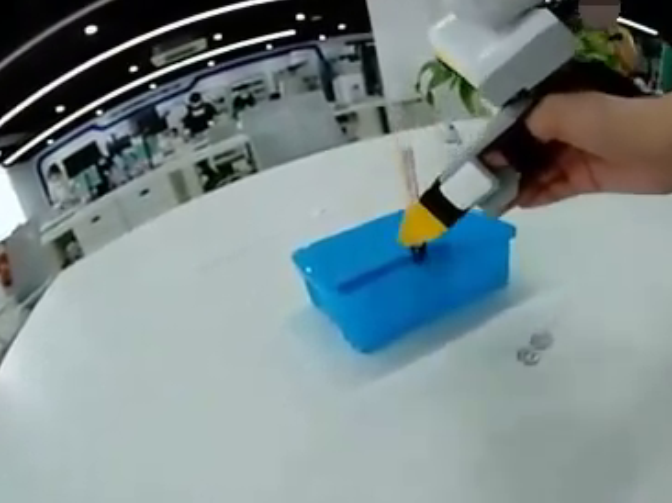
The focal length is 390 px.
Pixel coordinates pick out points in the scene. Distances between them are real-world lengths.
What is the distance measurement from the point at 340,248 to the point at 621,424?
11.03 inches

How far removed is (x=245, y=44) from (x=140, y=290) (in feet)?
15.19

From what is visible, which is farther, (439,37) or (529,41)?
(439,37)

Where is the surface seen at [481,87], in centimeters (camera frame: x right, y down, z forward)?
(7.2, -9.2, 18.4)

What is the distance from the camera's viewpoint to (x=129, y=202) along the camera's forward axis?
231.1 cm

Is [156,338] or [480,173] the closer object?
[480,173]

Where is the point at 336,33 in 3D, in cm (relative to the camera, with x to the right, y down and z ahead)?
(-8.6, -277.9, 435.3)

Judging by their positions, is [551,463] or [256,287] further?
[256,287]

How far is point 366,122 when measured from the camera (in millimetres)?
3720

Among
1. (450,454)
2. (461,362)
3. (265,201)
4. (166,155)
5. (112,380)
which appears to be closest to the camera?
(450,454)

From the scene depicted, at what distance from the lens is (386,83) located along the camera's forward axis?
3.18m

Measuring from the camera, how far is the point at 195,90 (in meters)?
4.32

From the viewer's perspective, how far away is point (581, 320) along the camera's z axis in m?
0.26

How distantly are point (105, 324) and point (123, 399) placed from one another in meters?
0.22

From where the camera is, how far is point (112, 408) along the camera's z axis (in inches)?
12.20

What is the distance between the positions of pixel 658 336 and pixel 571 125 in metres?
0.18

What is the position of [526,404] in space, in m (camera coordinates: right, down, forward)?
(0.117, 0.091, 0.203)

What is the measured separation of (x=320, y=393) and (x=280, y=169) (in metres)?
0.86

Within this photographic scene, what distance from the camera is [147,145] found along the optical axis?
171.71 inches

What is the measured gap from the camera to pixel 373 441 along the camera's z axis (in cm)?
21.1

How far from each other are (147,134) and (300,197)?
4.50m

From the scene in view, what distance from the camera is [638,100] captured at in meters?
0.14

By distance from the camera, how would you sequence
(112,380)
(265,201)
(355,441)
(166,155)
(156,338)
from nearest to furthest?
(355,441) < (112,380) < (156,338) < (265,201) < (166,155)
